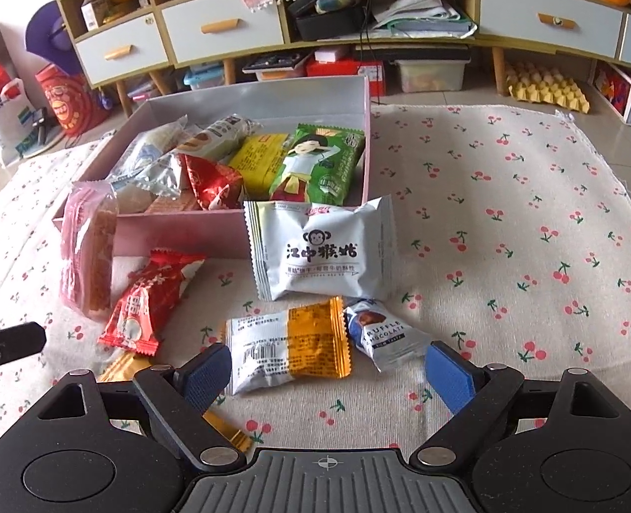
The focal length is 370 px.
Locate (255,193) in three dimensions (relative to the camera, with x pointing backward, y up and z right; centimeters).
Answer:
(-27.2, 4.7, -4.5)

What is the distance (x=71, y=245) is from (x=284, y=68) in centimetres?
94.1

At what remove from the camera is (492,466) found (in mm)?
49

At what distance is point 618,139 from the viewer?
791mm

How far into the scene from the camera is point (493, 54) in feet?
2.856

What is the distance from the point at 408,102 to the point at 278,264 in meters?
0.929

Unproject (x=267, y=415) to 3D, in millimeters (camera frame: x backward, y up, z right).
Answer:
(-179, -82, -25)

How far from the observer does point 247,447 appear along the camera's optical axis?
0.552 ft

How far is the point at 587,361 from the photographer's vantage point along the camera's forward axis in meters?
0.163

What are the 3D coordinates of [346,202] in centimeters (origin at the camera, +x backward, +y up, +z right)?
(-25.7, 3.7, 2.2)

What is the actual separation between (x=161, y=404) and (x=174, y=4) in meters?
1.157

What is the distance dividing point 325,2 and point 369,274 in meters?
0.891

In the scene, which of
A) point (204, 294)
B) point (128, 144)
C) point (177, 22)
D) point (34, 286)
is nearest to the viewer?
point (204, 294)

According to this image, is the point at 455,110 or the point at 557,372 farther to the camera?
the point at 455,110

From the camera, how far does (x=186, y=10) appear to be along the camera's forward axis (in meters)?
0.861

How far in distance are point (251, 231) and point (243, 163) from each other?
0.093m

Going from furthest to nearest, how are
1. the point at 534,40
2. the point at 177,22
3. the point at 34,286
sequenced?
the point at 177,22 > the point at 534,40 > the point at 34,286

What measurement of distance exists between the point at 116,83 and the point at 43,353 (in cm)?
122.8

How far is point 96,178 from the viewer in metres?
0.293

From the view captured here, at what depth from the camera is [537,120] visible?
311 mm

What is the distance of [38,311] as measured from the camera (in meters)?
0.245

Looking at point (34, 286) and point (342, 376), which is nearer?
point (342, 376)

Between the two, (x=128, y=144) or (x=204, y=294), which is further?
(x=128, y=144)
